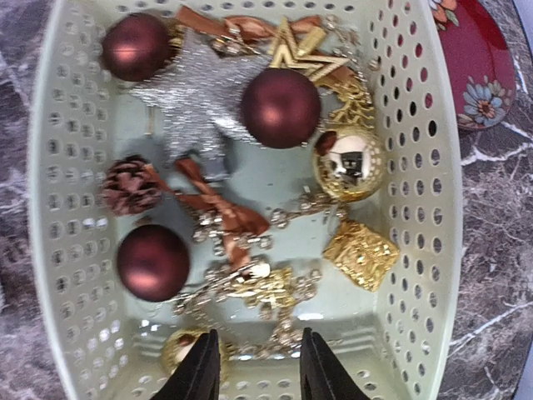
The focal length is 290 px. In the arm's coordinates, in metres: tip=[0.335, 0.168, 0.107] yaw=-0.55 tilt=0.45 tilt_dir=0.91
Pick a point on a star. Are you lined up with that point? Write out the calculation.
Star: at (196, 92)
Spot straight below the gripper: (252, 278)
Error right in the picture ~ -0.037 m
Error up in the picture ~ 0.123 m
Picture right, in the arm's axes = (cos(yaw), sin(yaw)) = (cos(-0.55), sin(-0.55)) = (0.853, -0.523)
Picture up, in the arm's axes = (-sin(yaw), cos(yaw)) = (0.523, 0.853)
Move = error right * picture right + error up * picture up = -0.037 * (0.853, -0.523) + 0.123 * (0.523, 0.853) = (0.033, 0.124) m
New position = tip + move = (0.335, 0.168) + (0.033, 0.124) = (0.368, 0.292) m
Length of the move = sqrt(0.033**2 + 0.124**2) = 0.128 m
Lined up (within 0.02 m)? 0.128 >= 0.02, so no
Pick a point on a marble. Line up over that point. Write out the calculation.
Marble: at (487, 281)
Spot straight below the gripper: (252, 278)
Error right in the picture ~ 0.212 m
Error up in the picture ~ -0.021 m
Picture right, in the arm's axes = (cos(yaw), sin(yaw)) = (cos(-0.55), sin(-0.55)) = (0.853, -0.523)
Picture up, in the arm's axes = (-sin(yaw), cos(yaw)) = (0.523, 0.853)
Move = error right * picture right + error up * picture up = 0.212 * (0.853, -0.523) + (-0.021) * (0.523, 0.853) = (0.170, -0.129) m
New position = tip + move = (0.335, 0.168) + (0.170, -0.129) = (0.505, 0.039) m
Length of the move = sqrt(0.170**2 + (-0.129)**2) = 0.213 m
Lined up before moving (within 0.02 m)? 0.213 >= 0.02, so no
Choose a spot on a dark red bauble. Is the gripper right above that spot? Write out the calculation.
Dark red bauble: at (280, 104)
Spot straight below the gripper: (252, 278)
Error right in the picture ~ 0.014 m
Error up in the picture ~ 0.104 m
Picture right, in the arm's axes = (cos(yaw), sin(yaw)) = (cos(-0.55), sin(-0.55)) = (0.853, -0.523)
Picture up, in the arm's axes = (-sin(yaw), cos(yaw)) = (0.523, 0.853)
Move = error right * picture right + error up * picture up = 0.014 * (0.853, -0.523) + 0.104 * (0.523, 0.853) = (0.066, 0.081) m
New position = tip + move = (0.335, 0.168) + (0.066, 0.081) = (0.401, 0.249) m
Length of the move = sqrt(0.066**2 + 0.081**2) = 0.104 m
Lined up (within 0.02 m)? 0.104 >= 0.02, so no
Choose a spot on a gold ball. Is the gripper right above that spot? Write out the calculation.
Gold ball: at (348, 154)
Spot straight below the gripper: (252, 278)
Error right in the picture ~ 0.054 m
Error up in the picture ~ 0.079 m
Picture right, in the arm's axes = (cos(yaw), sin(yaw)) = (cos(-0.55), sin(-0.55)) = (0.853, -0.523)
Picture up, in the arm's axes = (-sin(yaw), cos(yaw)) = (0.523, 0.853)
Move = error right * picture right + error up * picture up = 0.054 * (0.853, -0.523) + 0.079 * (0.523, 0.853) = (0.087, 0.039) m
New position = tip + move = (0.335, 0.168) + (0.087, 0.039) = (0.422, 0.207) m
Length of the move = sqrt(0.087**2 + 0.039**2) = 0.095 m
Lined up (within 0.02 m)? 0.095 >= 0.02, so no
